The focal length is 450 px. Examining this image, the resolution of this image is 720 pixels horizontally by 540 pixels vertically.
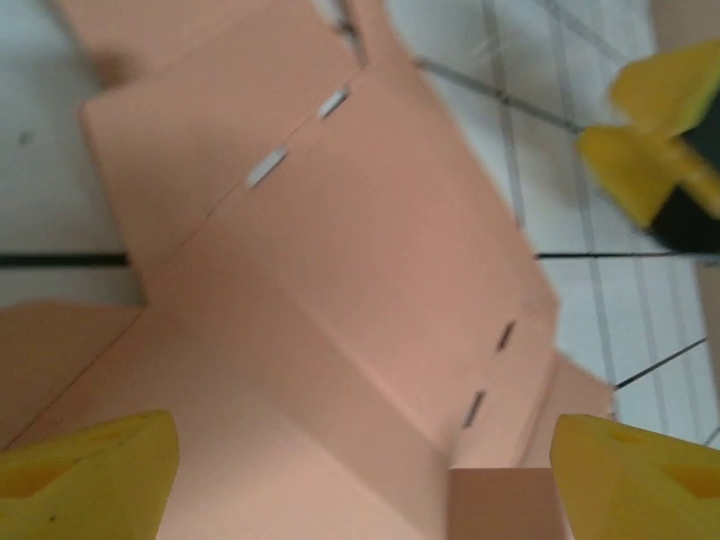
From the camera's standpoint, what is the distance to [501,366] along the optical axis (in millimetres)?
232

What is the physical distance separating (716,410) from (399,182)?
0.54 m

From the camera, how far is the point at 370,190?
0.627 ft

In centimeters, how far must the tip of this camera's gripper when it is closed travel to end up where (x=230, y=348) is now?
6.3

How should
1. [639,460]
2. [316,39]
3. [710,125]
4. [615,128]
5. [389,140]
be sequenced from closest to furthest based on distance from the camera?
1. [639,460]
2. [710,125]
3. [316,39]
4. [389,140]
5. [615,128]

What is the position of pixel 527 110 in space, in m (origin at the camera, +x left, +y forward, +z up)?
(-0.115, 0.301, 0.110)

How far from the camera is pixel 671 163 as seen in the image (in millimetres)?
159

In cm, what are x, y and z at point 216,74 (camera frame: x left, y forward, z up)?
(4.8, 15.1, 6.8)

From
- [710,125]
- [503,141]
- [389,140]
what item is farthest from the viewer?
[503,141]

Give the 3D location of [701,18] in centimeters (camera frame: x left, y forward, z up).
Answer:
(-43.5, 56.0, 32.2)

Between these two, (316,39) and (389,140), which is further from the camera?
(389,140)

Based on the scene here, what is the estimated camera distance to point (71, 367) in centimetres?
11.1

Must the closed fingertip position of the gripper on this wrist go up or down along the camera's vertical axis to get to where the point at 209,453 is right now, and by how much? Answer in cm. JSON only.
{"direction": "down", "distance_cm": 1.9}

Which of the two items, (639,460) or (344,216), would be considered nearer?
(639,460)

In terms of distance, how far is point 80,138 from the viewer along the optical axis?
0.12 metres

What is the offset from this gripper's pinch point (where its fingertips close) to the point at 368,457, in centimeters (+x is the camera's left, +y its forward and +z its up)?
(-0.3, 7.5, -3.6)

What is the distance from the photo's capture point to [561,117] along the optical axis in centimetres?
33.8

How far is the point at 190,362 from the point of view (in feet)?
0.43

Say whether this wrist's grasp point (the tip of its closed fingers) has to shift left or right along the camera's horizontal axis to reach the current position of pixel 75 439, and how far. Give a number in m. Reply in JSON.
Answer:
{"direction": "left", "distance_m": 0.051}

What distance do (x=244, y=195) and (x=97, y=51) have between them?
58mm

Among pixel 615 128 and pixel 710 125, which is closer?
pixel 710 125

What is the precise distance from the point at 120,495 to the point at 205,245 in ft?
0.26

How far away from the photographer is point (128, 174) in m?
0.13

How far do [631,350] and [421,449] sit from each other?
0.874ft

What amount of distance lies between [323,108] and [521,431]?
0.19m

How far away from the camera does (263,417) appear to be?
0.14 metres
